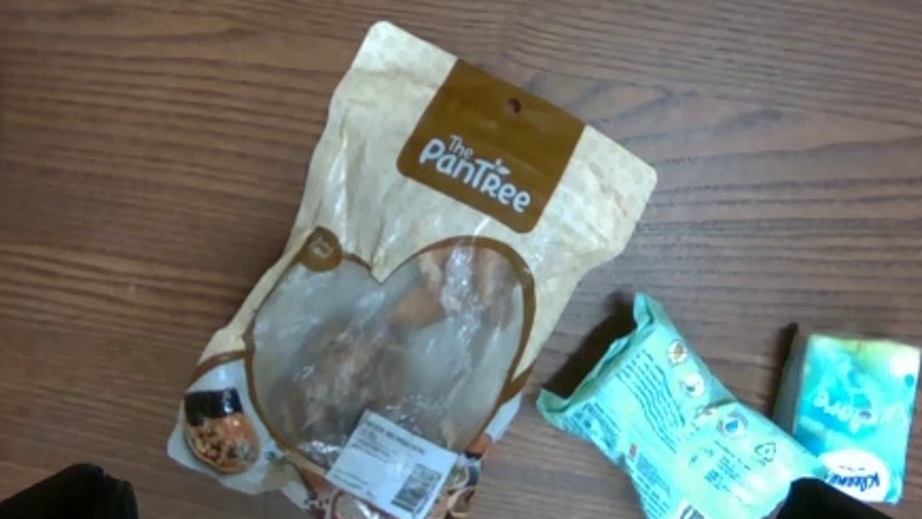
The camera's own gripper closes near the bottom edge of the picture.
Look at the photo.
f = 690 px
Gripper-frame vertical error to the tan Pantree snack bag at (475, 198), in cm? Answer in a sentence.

The gripper should go 3.6 cm down.

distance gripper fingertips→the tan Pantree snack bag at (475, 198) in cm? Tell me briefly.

22.0 cm away.

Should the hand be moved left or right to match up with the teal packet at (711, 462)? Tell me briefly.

Looks like right.

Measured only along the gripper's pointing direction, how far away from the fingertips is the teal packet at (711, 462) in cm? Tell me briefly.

Around 16.9 cm forward.

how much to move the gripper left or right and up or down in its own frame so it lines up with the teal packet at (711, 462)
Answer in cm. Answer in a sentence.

Move 12.0 cm right and 14.5 cm down.

